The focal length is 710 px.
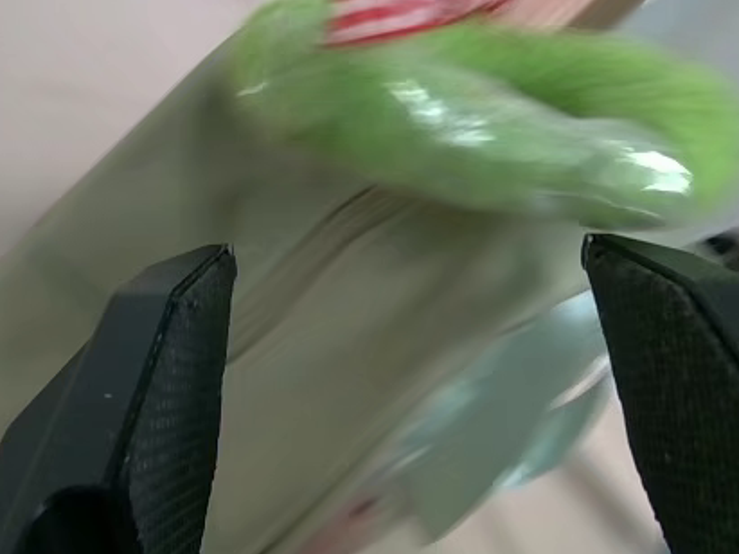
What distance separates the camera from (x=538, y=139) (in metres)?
0.094

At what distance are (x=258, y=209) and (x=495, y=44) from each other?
49 millimetres

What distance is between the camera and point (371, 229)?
11.9cm

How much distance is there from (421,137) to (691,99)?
49mm

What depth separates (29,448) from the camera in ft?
0.202

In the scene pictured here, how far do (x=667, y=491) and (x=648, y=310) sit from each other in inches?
0.80

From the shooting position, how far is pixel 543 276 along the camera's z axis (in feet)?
0.376

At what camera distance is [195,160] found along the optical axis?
12.4 cm

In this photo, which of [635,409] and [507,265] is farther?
[507,265]

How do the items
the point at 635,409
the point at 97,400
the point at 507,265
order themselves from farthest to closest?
the point at 507,265
the point at 635,409
the point at 97,400

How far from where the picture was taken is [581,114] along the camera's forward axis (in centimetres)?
11.2

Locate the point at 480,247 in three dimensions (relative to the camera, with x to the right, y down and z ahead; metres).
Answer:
(0.018, -0.005, 0.112)

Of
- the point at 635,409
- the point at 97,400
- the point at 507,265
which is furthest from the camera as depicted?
the point at 507,265

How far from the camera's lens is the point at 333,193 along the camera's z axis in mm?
119

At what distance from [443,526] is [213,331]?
0.391 ft

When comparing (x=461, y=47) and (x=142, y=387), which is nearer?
(x=142, y=387)

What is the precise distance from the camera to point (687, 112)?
0.110 metres

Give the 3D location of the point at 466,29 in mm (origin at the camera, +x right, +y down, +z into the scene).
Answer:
(16, -40, 112)

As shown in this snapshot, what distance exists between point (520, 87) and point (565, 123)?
17 mm

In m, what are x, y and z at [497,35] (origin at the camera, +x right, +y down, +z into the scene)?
(0.021, -0.040, 0.114)

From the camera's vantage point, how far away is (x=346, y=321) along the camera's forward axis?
0.121m

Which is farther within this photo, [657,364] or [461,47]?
[461,47]

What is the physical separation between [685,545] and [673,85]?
0.232ft
